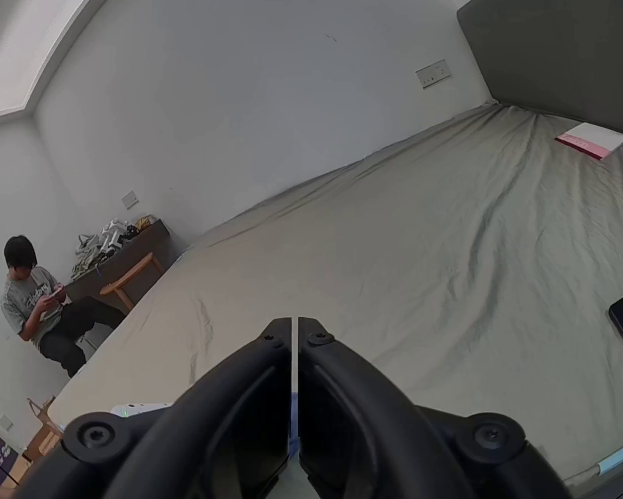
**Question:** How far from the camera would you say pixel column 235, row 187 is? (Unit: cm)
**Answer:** 165.8 cm

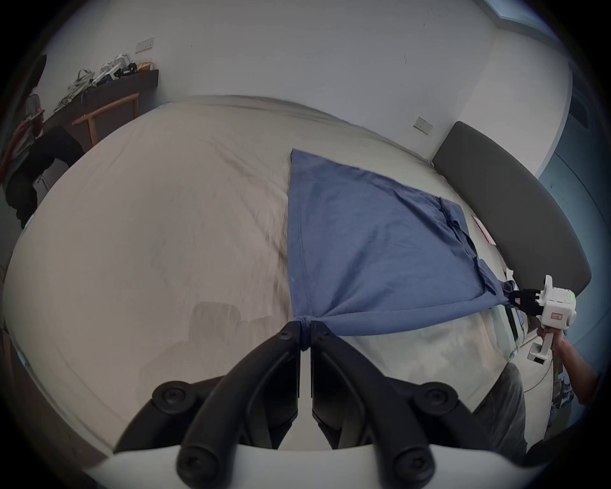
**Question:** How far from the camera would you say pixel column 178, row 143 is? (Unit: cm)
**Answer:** 35.1 cm

